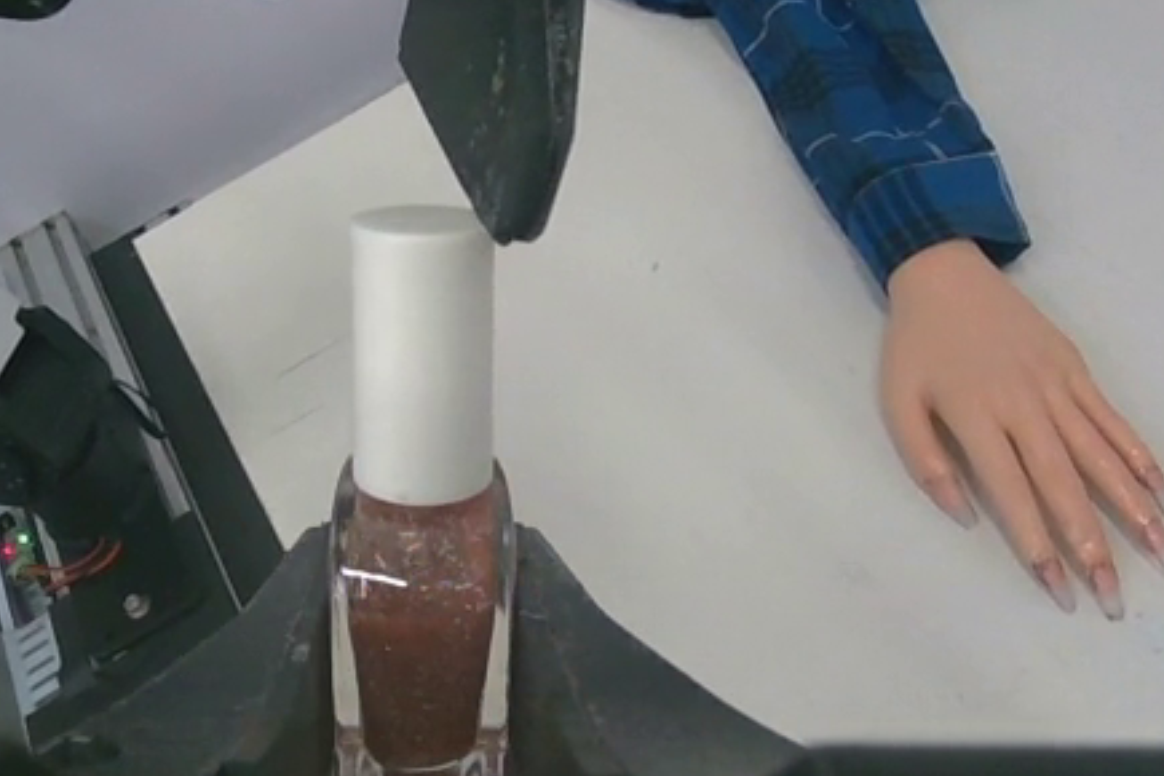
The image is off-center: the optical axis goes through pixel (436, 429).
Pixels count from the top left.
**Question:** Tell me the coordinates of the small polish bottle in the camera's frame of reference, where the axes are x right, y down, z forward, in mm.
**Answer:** (-1, 12, 116)

